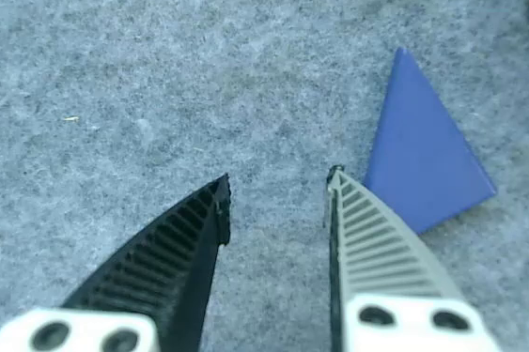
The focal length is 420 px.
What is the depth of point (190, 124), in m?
0.134
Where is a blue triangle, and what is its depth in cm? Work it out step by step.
Pixel: (425, 171)
Endpoints: (368, 170), (451, 118)
Size in pixels = √((451 − 368)² + (170 − 118)²) = 98 px
Physical size ≈ 2.6 cm
Distance from the camera = focal length × physical size ÷ size in pixels = 420 × 2.6 ÷ 98 = 11.1 cm
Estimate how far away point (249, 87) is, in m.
0.129
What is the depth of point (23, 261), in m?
0.154
